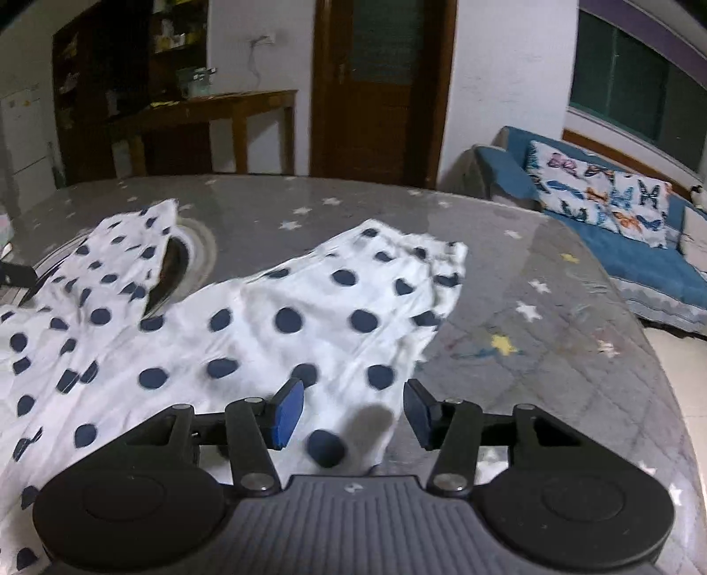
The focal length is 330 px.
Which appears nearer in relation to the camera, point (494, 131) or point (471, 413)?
point (471, 413)

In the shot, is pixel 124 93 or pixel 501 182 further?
pixel 124 93

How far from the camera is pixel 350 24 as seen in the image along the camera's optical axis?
1617 mm

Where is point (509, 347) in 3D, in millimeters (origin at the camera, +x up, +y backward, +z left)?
(-31, -231, -120)

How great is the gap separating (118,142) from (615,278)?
15.038 feet

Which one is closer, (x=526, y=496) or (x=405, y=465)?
(x=526, y=496)

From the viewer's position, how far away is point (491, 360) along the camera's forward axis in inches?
8.64

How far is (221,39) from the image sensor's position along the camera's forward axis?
1.592 m

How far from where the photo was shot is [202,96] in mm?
1561

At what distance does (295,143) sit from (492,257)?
2106 millimetres

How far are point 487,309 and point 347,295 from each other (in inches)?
4.77

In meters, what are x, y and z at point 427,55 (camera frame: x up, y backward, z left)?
(1.682, -1.674, -0.492)

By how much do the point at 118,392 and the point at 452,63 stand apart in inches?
84.57

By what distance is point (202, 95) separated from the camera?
156.1 cm

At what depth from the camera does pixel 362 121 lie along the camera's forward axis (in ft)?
6.772

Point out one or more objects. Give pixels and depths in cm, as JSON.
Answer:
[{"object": "wooden side table", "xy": [221, 111], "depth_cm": 125.1}, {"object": "brown wooden door", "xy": [380, 89], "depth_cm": 190.2}, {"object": "star cover", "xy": [530, 310], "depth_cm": 26.9}, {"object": "dotted garment", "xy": [265, 327], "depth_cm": 22.0}]

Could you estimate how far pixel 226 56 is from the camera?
5.505 feet

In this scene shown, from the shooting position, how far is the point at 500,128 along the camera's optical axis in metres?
1.689
